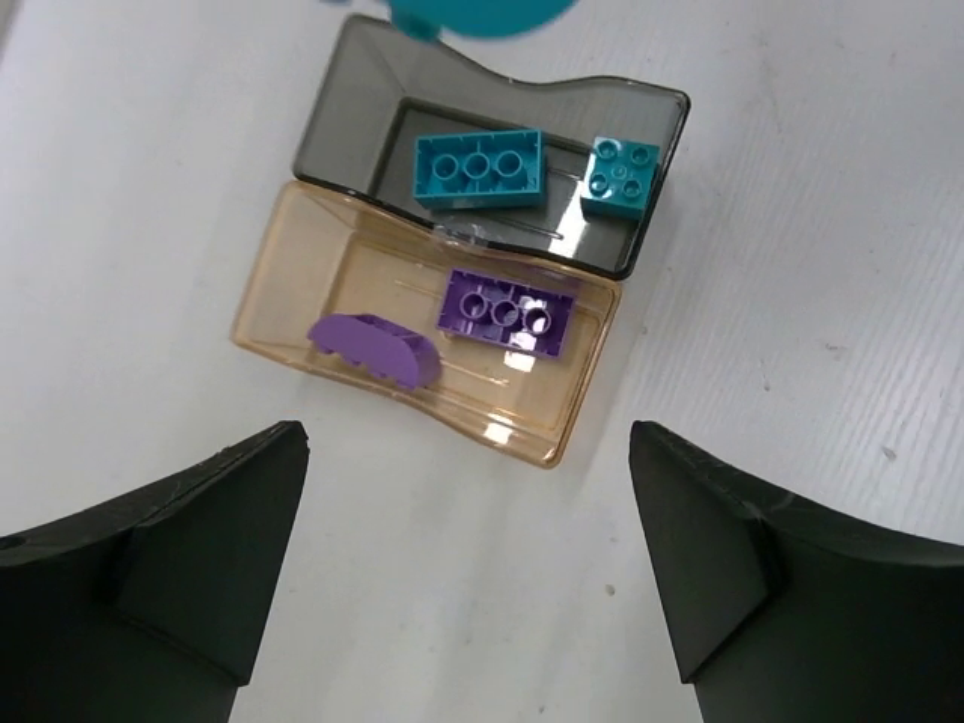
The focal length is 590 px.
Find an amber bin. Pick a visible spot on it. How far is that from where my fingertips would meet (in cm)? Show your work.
Where the fingertips would meet: at (463, 434), depth ~ 14.9 cm
Amber bin: at (336, 255), depth ~ 32.3 cm
Forward = object depth - fingertip depth = 32.3 - 14.9 = 17.4 cm
Right of the fingertips ~ -7.6 cm
Down from the fingertips ~ -7.9 cm
Straight-line distance = sqrt(forward**2 + right**2 + down**2) = sqrt(17.4**2 + (-7.6)**2 + (-7.9)**2) = 20.6 cm
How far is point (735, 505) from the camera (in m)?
0.090
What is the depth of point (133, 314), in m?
0.356
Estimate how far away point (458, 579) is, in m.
0.306
